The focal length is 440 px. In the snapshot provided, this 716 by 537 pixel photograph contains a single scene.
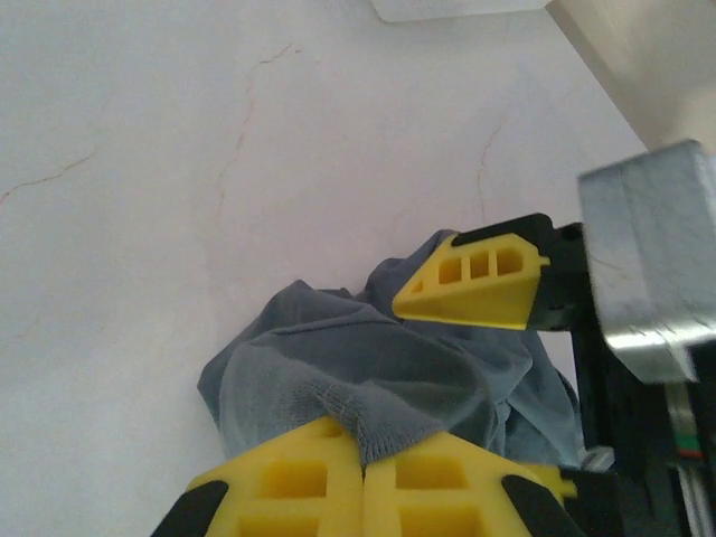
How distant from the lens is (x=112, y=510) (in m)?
0.287

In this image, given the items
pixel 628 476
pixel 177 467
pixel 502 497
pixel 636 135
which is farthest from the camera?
pixel 636 135

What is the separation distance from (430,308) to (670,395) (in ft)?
0.286

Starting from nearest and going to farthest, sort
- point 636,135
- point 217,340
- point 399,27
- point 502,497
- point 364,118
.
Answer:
point 502,497
point 217,340
point 364,118
point 399,27
point 636,135

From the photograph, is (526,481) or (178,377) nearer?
(526,481)

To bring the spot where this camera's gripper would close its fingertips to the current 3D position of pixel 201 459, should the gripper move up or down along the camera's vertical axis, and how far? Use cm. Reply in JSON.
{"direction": "down", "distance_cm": 10.2}

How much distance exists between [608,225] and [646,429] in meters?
0.068

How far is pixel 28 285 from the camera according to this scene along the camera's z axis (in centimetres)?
31.5

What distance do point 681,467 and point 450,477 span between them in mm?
86

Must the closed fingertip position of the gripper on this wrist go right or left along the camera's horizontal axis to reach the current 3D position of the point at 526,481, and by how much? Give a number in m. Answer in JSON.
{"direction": "right", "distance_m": 0.023}

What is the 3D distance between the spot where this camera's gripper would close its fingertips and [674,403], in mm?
89

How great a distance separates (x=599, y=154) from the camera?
56.4 centimetres

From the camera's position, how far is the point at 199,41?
429mm

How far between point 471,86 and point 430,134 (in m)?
0.103

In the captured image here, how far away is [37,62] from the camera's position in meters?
0.372

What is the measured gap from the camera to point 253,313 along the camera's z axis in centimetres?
35.9

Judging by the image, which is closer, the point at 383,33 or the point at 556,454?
the point at 556,454

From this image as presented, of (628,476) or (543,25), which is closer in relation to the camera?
(628,476)

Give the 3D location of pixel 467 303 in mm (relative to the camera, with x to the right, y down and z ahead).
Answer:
(44, 14, 177)

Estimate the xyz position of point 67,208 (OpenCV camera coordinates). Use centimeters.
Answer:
(-22.7, -4.6, 34.1)

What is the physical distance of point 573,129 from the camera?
1.852 ft

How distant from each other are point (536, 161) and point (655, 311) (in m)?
0.487

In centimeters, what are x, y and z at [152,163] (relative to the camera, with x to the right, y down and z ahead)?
(-17.6, -8.9, 37.4)

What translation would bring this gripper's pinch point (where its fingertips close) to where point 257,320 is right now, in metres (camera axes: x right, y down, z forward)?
(-0.077, 0.005, 0.237)

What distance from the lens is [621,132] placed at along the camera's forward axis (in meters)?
0.594

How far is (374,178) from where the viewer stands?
0.440 m

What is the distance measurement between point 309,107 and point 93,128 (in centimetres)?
19.5
